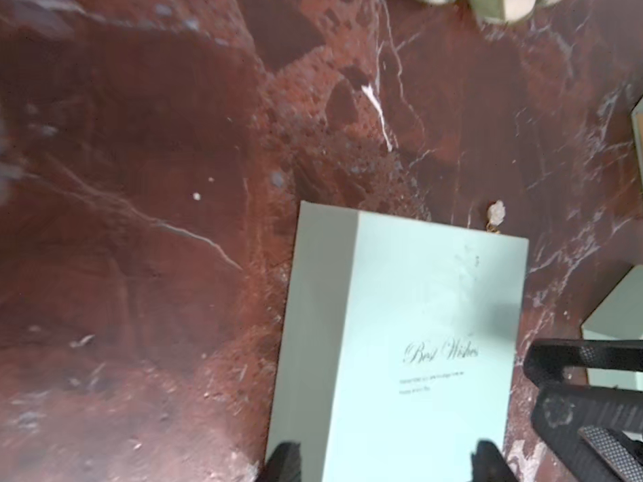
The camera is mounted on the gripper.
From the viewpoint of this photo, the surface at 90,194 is 13 cm away.
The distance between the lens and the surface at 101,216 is 13 cm.
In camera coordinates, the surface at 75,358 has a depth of 13 cm.
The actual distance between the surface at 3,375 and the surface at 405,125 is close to 15 cm.
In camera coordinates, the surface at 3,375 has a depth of 13 cm.
